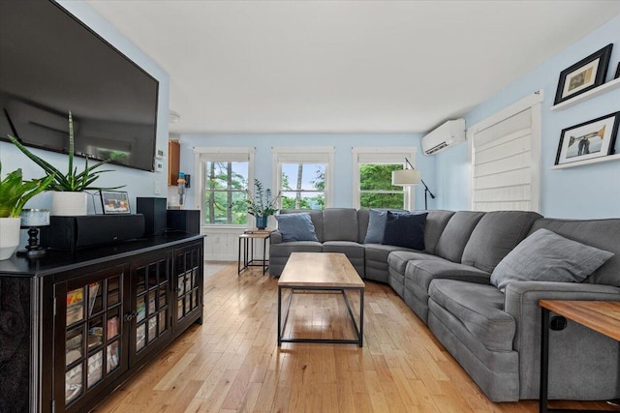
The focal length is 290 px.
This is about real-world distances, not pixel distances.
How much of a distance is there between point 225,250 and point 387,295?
3.20m

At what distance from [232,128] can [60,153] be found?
3.44 metres

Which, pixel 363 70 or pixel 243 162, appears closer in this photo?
pixel 363 70

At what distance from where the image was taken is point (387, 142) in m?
5.21

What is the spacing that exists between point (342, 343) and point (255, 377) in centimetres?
70

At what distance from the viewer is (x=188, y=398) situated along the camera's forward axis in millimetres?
1494

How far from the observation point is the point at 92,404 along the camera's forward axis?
1.31 m

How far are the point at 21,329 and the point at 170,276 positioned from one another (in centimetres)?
90

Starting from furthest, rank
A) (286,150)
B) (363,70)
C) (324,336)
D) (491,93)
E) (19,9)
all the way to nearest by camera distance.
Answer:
(286,150), (491,93), (363,70), (324,336), (19,9)

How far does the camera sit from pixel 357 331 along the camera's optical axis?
7.27ft

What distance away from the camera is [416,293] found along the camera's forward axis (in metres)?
2.60

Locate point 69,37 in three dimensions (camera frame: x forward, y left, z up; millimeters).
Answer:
(1699, 1414, 996)

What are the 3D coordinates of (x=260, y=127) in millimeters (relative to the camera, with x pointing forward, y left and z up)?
(4871, 840, 1338)

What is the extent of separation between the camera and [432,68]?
279 cm

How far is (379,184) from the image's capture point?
17.3 ft

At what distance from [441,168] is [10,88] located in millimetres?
5024

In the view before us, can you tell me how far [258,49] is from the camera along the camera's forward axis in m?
2.49

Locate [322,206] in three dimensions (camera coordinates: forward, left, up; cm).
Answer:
(533, -22, 0)

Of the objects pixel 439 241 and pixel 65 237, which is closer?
pixel 65 237

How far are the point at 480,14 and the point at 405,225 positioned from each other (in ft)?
8.21

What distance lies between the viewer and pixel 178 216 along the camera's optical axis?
2496mm

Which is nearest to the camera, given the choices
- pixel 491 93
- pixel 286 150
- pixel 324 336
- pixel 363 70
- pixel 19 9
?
pixel 19 9

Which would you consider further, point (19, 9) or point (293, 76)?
point (293, 76)
